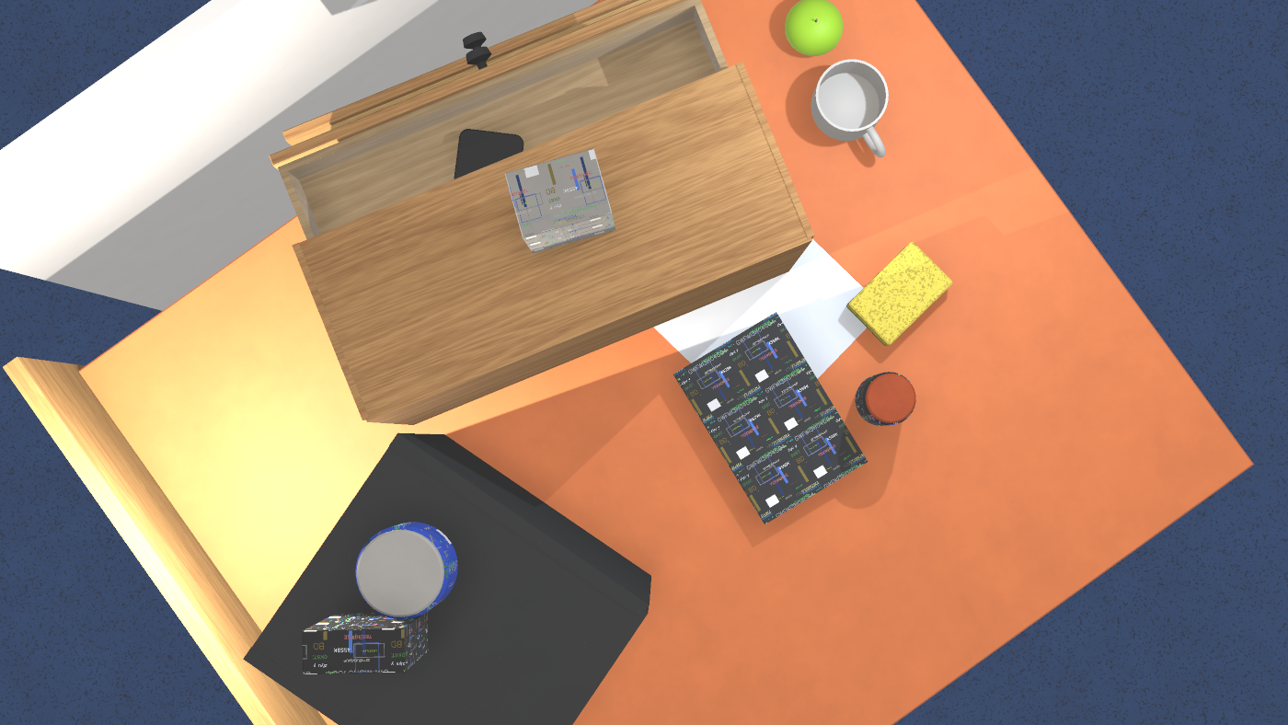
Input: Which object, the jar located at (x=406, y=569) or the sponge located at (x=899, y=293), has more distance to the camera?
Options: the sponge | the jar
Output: the sponge
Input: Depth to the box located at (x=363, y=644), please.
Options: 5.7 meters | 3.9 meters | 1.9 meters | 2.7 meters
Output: 1.9 meters
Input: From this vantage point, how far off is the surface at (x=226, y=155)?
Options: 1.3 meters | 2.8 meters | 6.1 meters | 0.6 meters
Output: 2.8 meters
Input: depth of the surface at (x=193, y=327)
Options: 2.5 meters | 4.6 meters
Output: 2.5 meters
